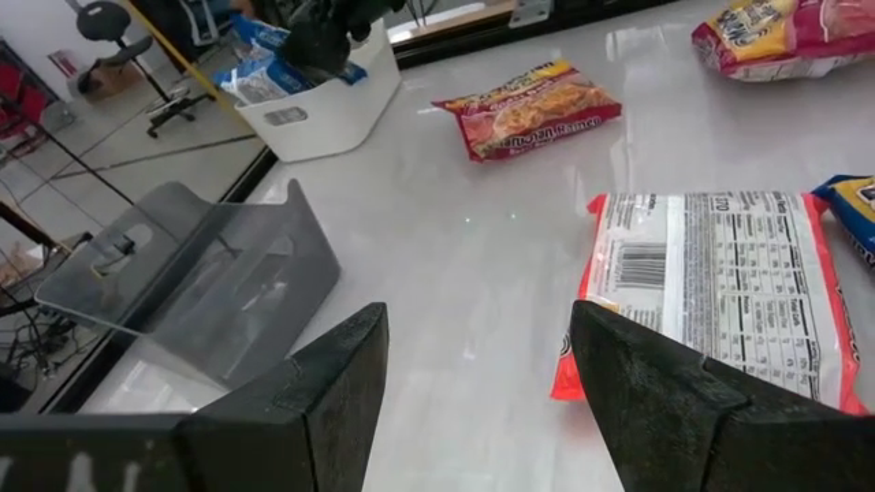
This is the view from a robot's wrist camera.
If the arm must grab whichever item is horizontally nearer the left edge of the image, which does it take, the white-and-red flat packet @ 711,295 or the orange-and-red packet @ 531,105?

the orange-and-red packet

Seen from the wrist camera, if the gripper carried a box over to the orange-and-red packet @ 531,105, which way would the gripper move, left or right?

right

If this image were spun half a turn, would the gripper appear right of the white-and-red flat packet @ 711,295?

yes

